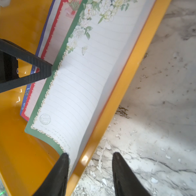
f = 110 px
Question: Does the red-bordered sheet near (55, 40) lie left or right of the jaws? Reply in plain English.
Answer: Relative to the gripper, the red-bordered sheet near (55, 40) is on the left.

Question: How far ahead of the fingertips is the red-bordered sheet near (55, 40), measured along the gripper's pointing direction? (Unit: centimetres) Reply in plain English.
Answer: The forward distance from the fingertips along the gripper's axis to the red-bordered sheet near (55, 40) is 14.2 centimetres.

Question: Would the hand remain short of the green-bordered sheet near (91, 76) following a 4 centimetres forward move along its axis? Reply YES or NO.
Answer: YES

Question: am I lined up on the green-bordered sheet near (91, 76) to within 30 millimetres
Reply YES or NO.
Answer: NO

